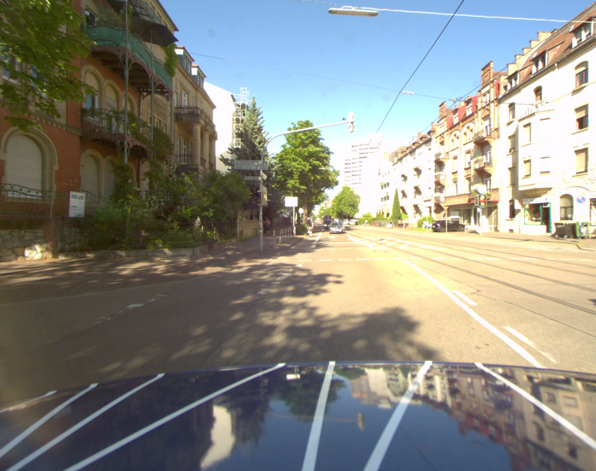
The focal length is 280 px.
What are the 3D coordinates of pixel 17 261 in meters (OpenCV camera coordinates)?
(-8.56, 0.74, 10.09)

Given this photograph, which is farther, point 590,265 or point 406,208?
point 406,208

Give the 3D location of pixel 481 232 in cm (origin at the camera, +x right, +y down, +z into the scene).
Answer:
(1861, -31, 2656)

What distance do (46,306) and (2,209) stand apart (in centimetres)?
675

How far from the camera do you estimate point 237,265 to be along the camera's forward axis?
35.6 feet

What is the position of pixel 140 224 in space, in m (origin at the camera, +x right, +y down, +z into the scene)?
(-6.05, -0.48, 12.09)

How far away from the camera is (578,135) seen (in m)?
19.7

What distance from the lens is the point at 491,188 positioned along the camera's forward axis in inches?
1211

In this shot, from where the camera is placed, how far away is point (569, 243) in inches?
680

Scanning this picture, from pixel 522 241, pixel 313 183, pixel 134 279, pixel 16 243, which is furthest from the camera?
pixel 313 183

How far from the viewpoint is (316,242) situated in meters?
21.9

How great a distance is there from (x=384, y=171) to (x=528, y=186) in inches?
2129

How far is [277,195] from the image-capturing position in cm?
2679

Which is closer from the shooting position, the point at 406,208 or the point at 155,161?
the point at 155,161

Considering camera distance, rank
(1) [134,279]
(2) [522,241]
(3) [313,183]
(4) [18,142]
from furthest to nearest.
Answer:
(3) [313,183] > (2) [522,241] > (4) [18,142] > (1) [134,279]

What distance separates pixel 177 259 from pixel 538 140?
97.7ft

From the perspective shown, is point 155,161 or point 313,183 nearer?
point 155,161

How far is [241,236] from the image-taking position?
748 inches

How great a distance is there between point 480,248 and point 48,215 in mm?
19418

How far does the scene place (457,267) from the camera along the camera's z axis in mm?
8993

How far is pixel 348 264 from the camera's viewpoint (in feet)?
33.6

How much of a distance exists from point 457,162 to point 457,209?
6.84 meters

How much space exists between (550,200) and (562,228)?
4.09m
